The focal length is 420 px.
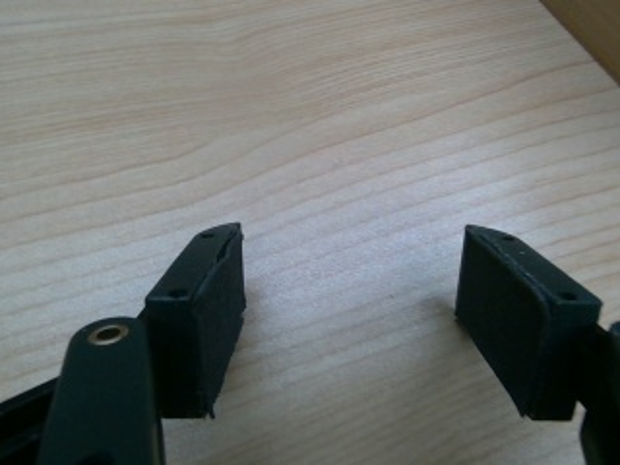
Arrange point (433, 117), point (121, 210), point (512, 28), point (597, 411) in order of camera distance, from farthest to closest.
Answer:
point (512, 28) > point (433, 117) > point (121, 210) > point (597, 411)

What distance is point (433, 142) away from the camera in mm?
137

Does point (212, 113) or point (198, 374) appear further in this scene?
point (212, 113)

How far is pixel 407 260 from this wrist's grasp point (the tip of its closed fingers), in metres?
0.016

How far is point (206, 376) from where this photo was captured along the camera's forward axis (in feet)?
0.227

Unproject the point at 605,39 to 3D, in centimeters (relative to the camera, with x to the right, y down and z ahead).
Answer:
(11.0, -7.2, 15.4)

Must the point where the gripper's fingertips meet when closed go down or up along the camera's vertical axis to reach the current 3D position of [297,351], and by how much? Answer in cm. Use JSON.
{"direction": "down", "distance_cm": 2.3}

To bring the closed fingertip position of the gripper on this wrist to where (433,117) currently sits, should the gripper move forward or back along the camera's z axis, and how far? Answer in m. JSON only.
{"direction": "forward", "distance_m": 0.030}

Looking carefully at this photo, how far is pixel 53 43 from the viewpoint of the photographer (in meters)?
0.159

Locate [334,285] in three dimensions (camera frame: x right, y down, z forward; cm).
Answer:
(0.6, 1.4, 11.1)

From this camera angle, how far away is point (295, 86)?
14.9 centimetres

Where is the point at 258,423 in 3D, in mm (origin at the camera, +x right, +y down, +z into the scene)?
(-12, 43, 94)

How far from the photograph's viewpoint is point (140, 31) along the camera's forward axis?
0.534 feet

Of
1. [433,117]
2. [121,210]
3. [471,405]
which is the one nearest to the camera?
[471,405]

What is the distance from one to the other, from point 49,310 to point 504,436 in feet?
0.373

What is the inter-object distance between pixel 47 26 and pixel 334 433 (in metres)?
0.181

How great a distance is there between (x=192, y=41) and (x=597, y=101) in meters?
0.150

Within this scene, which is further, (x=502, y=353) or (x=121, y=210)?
(x=121, y=210)

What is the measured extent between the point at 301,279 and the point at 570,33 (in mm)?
152

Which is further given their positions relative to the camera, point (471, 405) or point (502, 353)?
point (471, 405)

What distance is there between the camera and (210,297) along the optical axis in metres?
0.071

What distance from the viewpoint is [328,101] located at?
145mm

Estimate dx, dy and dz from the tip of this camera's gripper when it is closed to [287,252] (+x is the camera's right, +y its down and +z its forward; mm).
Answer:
(-17, -1, 3)

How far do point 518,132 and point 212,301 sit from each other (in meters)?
0.119

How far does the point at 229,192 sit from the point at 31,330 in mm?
62

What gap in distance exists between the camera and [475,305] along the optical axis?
0.279ft

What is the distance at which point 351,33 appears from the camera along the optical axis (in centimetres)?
16.4
